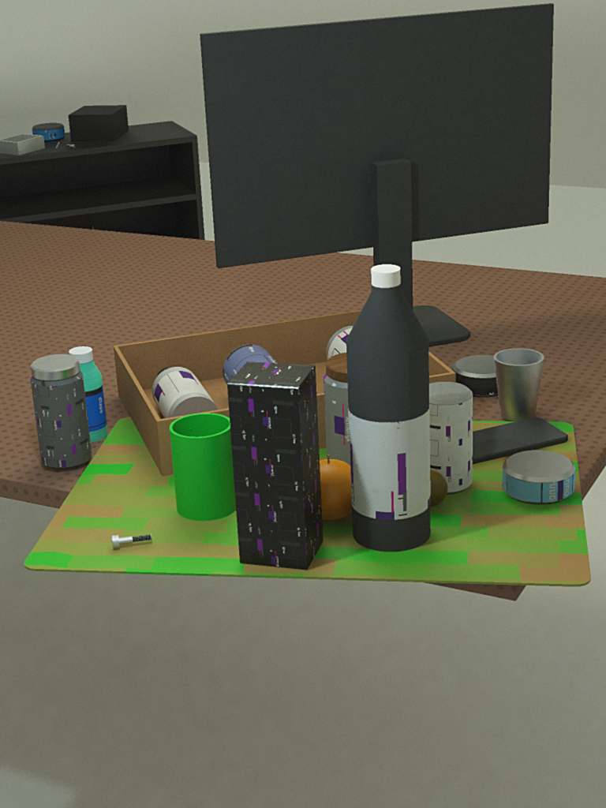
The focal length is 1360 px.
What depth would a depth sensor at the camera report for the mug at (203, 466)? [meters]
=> 1.56
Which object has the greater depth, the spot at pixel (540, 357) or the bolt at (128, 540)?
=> spot at pixel (540, 357)
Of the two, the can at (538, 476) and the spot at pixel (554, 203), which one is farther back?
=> spot at pixel (554, 203)
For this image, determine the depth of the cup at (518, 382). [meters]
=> 1.78
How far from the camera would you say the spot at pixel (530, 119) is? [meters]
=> 2.11
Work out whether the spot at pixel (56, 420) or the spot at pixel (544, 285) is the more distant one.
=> spot at pixel (544, 285)
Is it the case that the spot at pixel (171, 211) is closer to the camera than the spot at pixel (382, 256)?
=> No.
